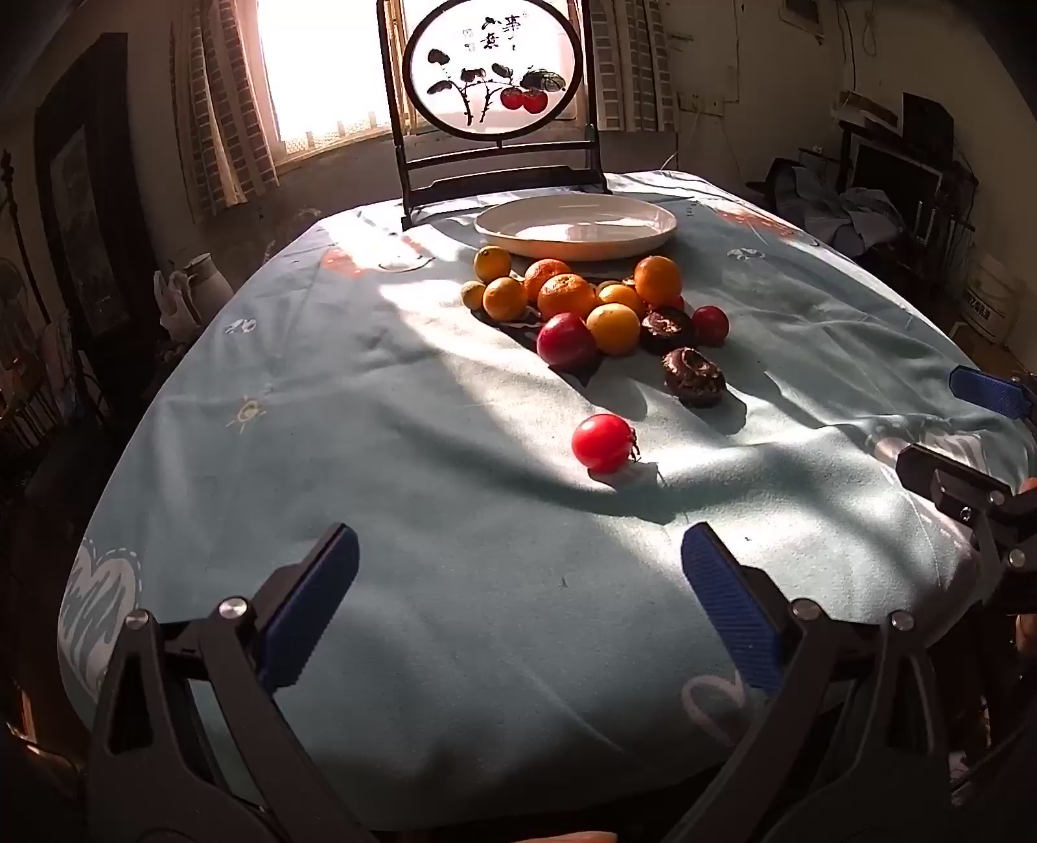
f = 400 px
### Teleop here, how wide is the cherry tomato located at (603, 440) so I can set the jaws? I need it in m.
Just about 0.031 m.

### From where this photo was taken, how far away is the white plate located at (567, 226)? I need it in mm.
It's roughly 501 mm from the lens.

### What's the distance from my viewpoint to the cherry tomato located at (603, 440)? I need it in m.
The depth is 0.195 m.

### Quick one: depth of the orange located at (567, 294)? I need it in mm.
Approximately 292 mm.

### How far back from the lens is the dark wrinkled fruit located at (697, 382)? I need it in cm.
22.4 cm or so.

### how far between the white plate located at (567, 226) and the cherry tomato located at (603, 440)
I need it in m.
The distance is about 0.407 m.

